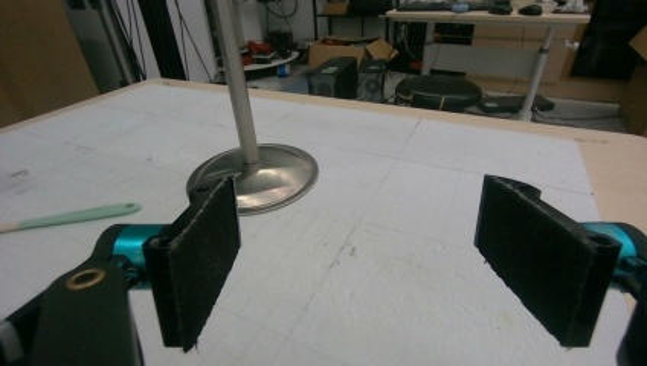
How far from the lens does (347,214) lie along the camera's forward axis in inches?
12.42

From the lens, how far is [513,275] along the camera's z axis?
8.5 cm

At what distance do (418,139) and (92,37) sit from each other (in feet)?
7.588

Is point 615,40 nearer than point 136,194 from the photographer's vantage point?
No

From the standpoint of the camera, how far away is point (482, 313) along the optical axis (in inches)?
8.71

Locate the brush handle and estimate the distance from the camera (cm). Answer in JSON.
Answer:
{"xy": [72, 215], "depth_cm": 32.9}

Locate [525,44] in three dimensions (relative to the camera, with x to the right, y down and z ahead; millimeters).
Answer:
(1216, -828, 1980)

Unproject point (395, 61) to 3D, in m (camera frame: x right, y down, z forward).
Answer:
(0.615, -1.026, 2.814)

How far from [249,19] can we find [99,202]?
3.128 meters

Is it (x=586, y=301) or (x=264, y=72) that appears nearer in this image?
(x=586, y=301)

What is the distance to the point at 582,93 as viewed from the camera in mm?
2121

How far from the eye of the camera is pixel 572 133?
0.433 metres

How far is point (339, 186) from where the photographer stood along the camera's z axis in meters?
0.356

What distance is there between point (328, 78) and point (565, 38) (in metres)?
1.500

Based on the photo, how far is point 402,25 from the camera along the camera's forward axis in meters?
2.738

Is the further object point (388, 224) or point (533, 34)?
point (533, 34)

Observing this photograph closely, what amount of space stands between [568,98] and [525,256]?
267.0 centimetres

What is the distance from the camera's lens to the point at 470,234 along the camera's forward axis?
0.935 feet
